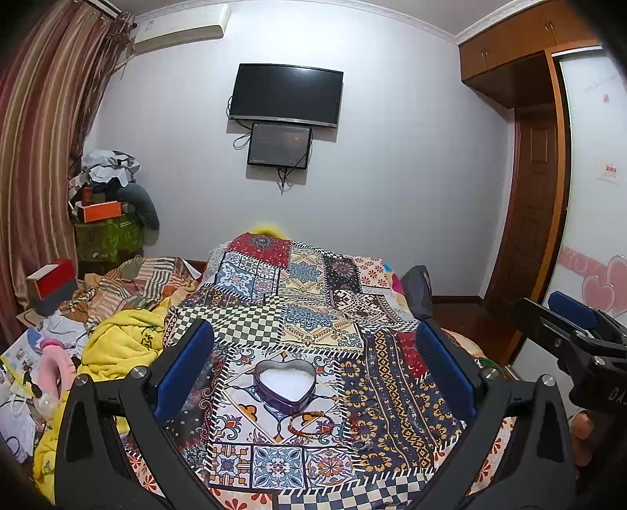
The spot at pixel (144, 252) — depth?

161.0 centimetres

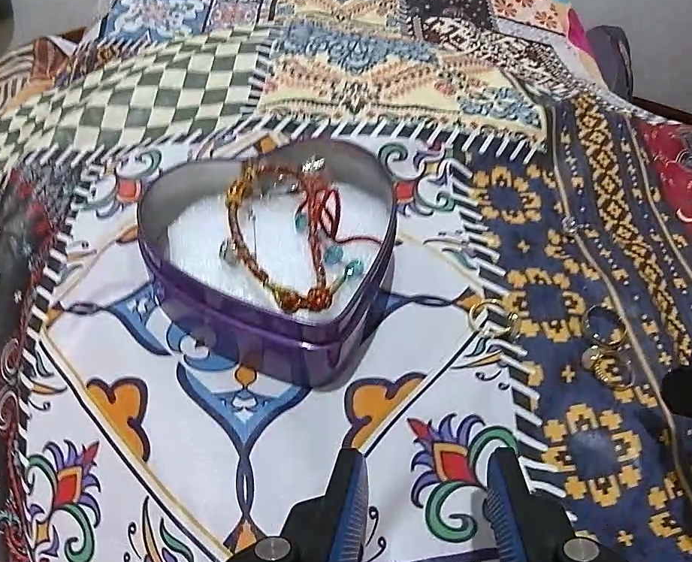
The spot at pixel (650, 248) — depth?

22.3 centimetres

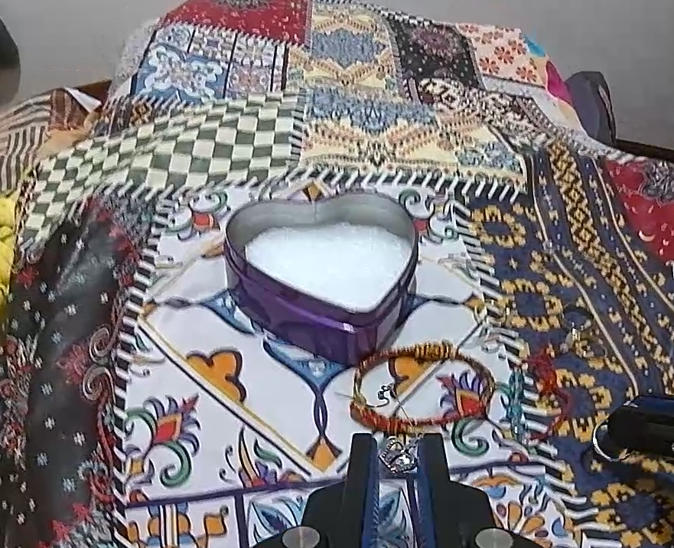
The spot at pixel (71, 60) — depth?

132.9 centimetres

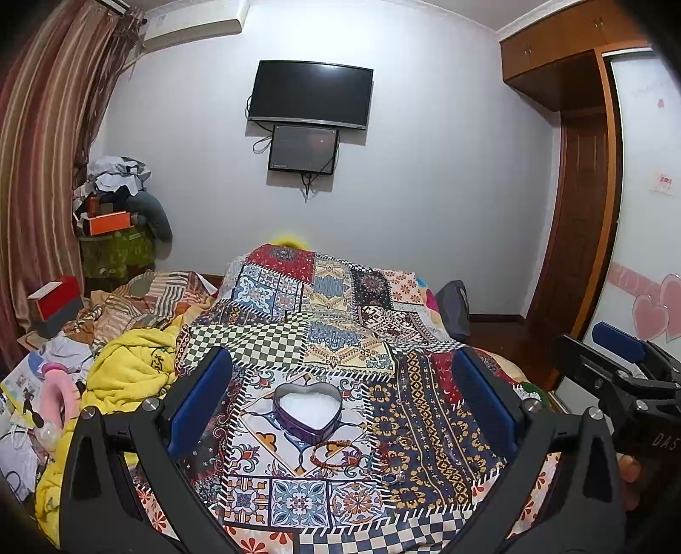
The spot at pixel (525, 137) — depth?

150.5 centimetres

